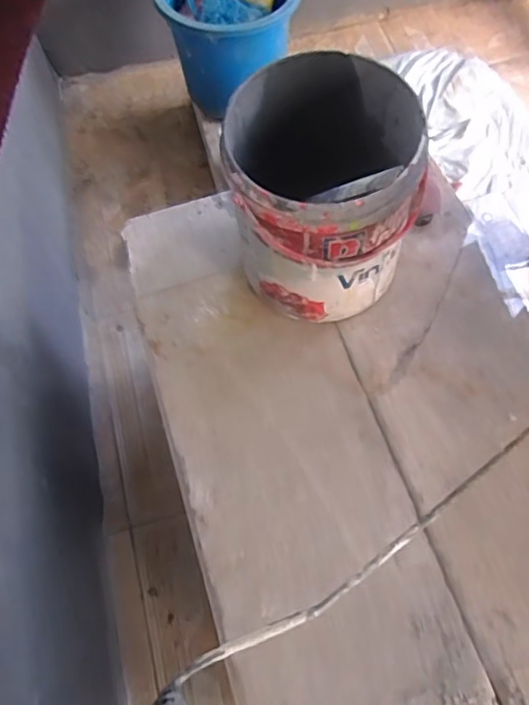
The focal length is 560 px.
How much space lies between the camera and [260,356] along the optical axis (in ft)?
1.951

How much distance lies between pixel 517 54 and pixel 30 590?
150.3cm

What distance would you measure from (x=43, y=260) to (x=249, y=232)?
2.123ft

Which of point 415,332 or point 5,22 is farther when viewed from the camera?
point 415,332

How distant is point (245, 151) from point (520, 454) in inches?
15.27

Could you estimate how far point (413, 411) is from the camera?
1.826 feet

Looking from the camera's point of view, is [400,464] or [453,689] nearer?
[453,689]

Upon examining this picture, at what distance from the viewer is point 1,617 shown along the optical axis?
0.534 metres

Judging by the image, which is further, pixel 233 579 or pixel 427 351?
pixel 427 351

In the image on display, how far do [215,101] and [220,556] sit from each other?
0.865 meters

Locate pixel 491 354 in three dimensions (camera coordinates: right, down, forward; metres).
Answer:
(0.235, 0.002, 0.574)

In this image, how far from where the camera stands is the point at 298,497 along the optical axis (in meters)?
0.529

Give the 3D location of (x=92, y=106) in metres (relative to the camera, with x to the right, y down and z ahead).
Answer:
(-0.398, -0.569, 1.294)

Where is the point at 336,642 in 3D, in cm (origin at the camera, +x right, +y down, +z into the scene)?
(6.2, 24.9, 48.1)

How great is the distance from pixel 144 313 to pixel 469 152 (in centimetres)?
75.2

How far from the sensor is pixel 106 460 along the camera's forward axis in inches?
37.68

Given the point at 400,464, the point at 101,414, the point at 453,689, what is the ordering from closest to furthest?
the point at 453,689 < the point at 400,464 < the point at 101,414

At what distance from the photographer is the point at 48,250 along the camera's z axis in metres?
1.044

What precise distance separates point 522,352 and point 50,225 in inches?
33.70

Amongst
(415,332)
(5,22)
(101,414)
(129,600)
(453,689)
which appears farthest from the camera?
(101,414)

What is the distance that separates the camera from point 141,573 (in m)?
0.904

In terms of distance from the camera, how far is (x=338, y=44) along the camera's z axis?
1407mm

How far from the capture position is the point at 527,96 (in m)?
1.272
